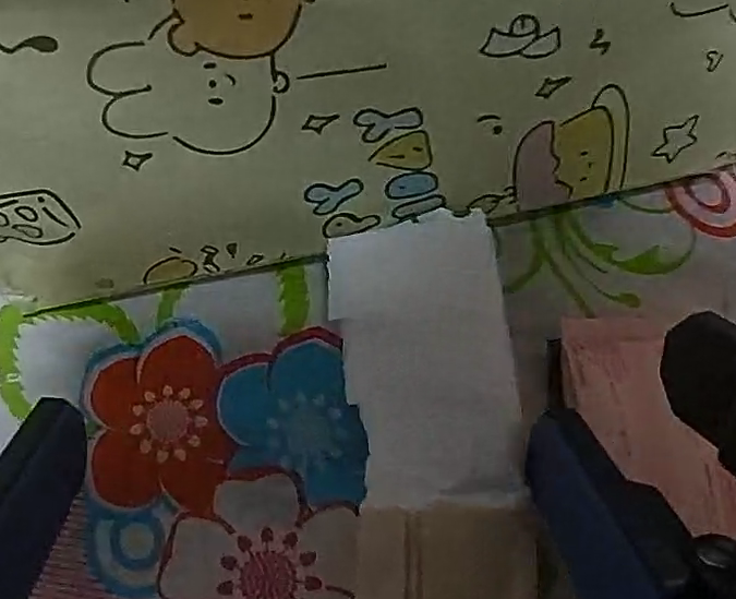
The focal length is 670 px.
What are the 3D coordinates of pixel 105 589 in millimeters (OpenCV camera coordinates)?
(-48, 56, 112)

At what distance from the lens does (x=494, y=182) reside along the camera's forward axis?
13.9cm

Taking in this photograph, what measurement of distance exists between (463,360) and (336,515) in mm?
38

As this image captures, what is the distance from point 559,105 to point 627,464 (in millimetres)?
71

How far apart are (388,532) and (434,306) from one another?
4.4 cm

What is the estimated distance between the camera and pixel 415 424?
119 mm

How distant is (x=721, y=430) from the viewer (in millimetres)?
89

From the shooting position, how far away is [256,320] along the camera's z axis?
0.475ft

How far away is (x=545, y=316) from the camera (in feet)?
0.483

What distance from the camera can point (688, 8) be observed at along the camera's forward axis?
11.0 cm

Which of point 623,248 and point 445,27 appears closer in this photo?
point 445,27

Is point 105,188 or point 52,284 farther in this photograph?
point 52,284

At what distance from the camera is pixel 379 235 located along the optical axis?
13.4 cm

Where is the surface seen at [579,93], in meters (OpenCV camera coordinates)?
(0.042, -0.039, 0.123)

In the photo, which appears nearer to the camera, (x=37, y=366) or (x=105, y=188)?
(x=105, y=188)

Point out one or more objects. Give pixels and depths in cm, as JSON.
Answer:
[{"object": "pale green cartoon-print box", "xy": [352, 34], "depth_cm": 9.3}, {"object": "flat pink packet", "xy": [658, 448], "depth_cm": 12.3}]

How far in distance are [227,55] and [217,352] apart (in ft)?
0.227

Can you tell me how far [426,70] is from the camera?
0.105m
